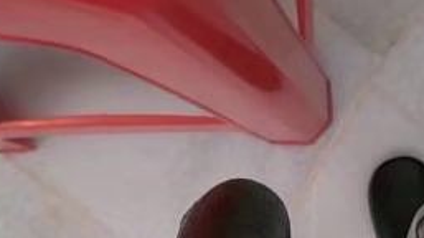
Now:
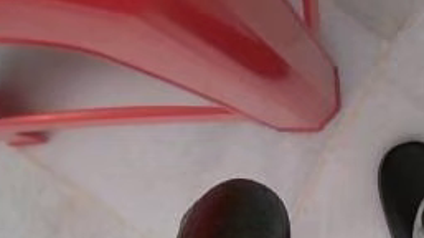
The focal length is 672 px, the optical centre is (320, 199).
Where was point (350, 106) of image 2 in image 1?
[342, 120]
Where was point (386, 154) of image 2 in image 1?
[378, 169]
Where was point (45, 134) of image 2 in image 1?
[34, 141]
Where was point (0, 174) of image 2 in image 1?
out of view
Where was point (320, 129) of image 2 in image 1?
[312, 143]
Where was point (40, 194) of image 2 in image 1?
[27, 202]
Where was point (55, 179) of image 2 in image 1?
[42, 187]
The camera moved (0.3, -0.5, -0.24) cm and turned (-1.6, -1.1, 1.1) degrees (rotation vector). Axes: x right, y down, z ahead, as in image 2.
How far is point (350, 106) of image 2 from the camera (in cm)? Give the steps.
Same point in image 1: (342, 120)
Lens distortion: small
Corrected for the turn = (342, 120) rotated by (1.6, 1.1, -1.1) degrees = (353, 100)
Parallax in y = 100 - 106 = -6 px, too small to triangulate
Depth ≈ 62.5 cm
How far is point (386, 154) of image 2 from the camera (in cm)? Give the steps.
Same point in image 1: (378, 169)
Lens distortion: small
Corrected for the turn = (378, 169) rotated by (1.6, 1.1, -1.1) degrees = (390, 149)
Parallax in y = 149 - 154 = -5 px, too small to triangulate
Depth ≈ 62.4 cm
